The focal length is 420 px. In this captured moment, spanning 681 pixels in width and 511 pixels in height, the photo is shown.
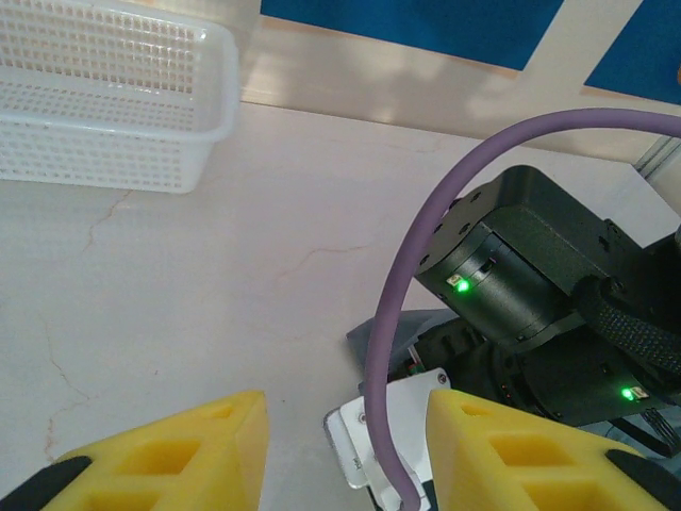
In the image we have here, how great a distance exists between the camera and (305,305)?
413 mm

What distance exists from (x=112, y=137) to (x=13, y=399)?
0.22 meters

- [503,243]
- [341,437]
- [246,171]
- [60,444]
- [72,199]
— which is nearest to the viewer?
[503,243]

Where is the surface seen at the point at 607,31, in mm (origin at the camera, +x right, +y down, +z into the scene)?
(407, -342, 633)

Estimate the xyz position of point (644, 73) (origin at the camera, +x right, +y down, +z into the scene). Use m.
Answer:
(0.514, -0.307, 0.702)

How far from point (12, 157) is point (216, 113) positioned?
0.19 meters

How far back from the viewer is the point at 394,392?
22.3 cm

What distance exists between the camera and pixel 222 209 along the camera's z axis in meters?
0.47

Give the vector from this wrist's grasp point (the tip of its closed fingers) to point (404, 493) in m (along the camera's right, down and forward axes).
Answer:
(0.023, 0.056, 0.066)

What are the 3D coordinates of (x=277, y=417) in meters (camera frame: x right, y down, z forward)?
(-0.051, 0.131, 0.336)

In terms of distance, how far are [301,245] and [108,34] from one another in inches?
14.28

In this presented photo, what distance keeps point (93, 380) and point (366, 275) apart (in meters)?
0.27

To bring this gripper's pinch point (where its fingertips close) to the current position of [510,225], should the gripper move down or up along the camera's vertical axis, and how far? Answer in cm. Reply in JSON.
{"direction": "up", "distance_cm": 4.6}

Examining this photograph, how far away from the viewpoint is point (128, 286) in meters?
0.38

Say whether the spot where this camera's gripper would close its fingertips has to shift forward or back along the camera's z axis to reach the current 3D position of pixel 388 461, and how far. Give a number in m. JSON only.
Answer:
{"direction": "forward", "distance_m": 0.056}

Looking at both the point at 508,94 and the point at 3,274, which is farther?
the point at 508,94

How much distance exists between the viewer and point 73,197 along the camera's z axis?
42.5cm

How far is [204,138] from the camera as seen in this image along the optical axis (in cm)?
37.8

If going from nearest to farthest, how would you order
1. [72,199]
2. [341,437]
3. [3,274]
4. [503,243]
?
[503,243] → [341,437] → [3,274] → [72,199]

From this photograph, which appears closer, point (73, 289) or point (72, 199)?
point (73, 289)

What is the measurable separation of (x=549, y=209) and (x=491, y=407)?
0.347 feet

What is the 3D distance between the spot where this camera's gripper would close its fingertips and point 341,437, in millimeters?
135

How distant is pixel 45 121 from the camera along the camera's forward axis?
33.8cm

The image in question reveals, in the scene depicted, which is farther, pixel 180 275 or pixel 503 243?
pixel 180 275

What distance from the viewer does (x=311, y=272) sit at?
1.452 ft

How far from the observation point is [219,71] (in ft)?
1.60

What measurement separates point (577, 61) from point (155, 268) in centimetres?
69.5
